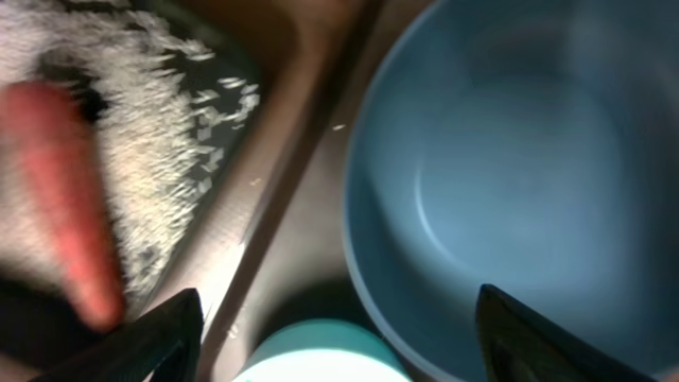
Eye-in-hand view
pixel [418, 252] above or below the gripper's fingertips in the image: Above.
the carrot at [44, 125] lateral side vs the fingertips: Left.
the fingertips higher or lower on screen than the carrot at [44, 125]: Lower.
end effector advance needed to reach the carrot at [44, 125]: 8.2 centimeters.
